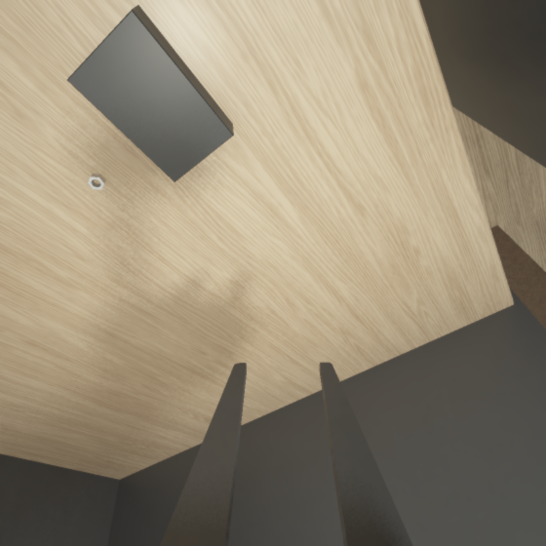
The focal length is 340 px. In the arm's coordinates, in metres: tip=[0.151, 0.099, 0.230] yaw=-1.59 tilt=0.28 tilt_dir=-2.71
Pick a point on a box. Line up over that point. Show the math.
Box: at (152, 96)
Going straight down, the gripper lands at: (247, 143)
Error right in the image ≈ -0.071 m
Error up in the image ≈ 0.053 m
Image right, in the arm's axes = (cos(yaw), sin(yaw)) = (cos(-1.59), sin(-1.59)) = (-0.019, -1.000)
Image up, in the arm's axes = (-sin(yaw), cos(yaw)) = (1.000, -0.019)
Move = error right × image right + error up × image up = -0.071 × (-0.019, -1.000) + 0.053 × (1.000, -0.019) = (0.054, 0.070) m
Goal = tip + move = (0.151, 0.099) + (0.054, 0.070) = (0.205, 0.169) m
Length of the move = √(0.054² + 0.070²) = 0.088 m
Lined up before the move (within 0.02 m)? 0.088 ≥ 0.02, so no
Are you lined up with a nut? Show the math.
Nut: at (94, 183)
Going straight down, the gripper lands at: (247, 143)
Error right in the image ≈ -0.151 m
Error up in the image ≈ -0.027 m
Image right, in the arm's axes = (cos(yaw), sin(yaw)) = (cos(-1.59), sin(-1.59)) = (-0.019, -1.000)
Image up, in the arm's axes = (-sin(yaw), cos(yaw)) = (1.000, -0.019)
Move = error right × image right + error up × image up = -0.151 × (-0.019, -1.000) + (-0.027) × (1.000, -0.019) = (-0.024, 0.152) m
Goal = tip + move = (0.151, 0.099) + (-0.024, 0.152) = (0.127, 0.251) m
Length of the move = √((-0.024)² + 0.152²) = 0.154 m
Lined up (within 0.02 m)? 0.154 ≥ 0.02, so no
